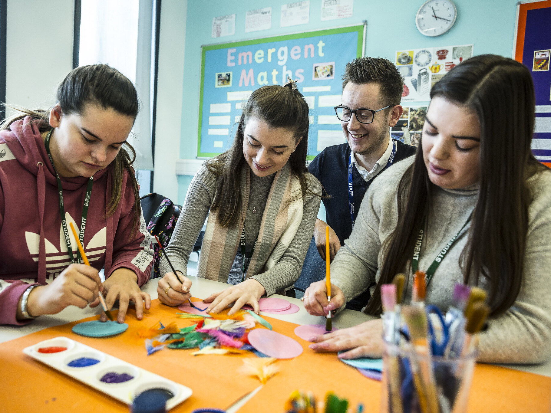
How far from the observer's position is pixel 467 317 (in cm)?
44

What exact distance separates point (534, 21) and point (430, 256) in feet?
7.69

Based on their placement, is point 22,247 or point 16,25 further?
point 16,25

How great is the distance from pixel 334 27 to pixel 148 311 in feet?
9.47

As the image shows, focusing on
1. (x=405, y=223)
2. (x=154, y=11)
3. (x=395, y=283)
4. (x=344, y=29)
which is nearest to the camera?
(x=395, y=283)

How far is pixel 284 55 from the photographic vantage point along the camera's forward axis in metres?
3.42

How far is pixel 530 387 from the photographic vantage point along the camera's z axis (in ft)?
2.43

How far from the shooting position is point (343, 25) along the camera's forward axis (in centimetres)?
317

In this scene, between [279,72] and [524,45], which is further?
[279,72]

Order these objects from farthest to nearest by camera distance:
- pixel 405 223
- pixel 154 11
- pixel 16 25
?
pixel 154 11
pixel 16 25
pixel 405 223

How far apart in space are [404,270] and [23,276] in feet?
3.59

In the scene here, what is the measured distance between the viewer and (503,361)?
0.83 m

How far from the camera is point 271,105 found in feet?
4.72

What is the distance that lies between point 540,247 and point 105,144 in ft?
3.71

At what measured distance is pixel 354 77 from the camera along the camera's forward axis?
1888 millimetres

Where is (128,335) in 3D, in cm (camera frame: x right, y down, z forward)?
(-33, 29, 88)

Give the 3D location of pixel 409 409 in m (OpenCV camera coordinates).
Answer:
(0.16, 0.24, 0.47)

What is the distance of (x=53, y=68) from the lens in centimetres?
280

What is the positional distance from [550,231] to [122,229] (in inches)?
48.7

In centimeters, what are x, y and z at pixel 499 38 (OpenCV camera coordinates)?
(151, -113, 267)

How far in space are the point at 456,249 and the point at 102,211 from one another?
3.51 feet

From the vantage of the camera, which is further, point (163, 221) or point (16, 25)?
point (16, 25)

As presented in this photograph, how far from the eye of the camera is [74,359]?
732mm
